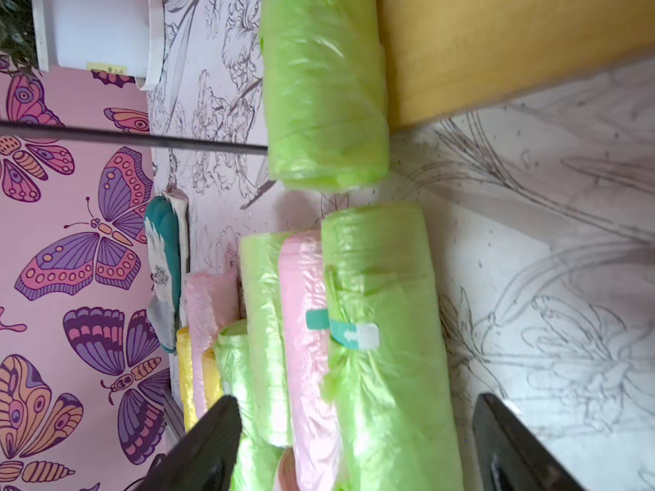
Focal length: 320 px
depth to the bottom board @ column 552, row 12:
10 cm
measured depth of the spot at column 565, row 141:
11 cm
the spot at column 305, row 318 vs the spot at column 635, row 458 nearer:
the spot at column 635, row 458
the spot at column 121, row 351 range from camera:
70 cm
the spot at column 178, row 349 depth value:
39 cm
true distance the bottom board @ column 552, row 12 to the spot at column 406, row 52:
6 cm
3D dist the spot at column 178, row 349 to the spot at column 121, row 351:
40 cm
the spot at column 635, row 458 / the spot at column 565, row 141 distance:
10 cm
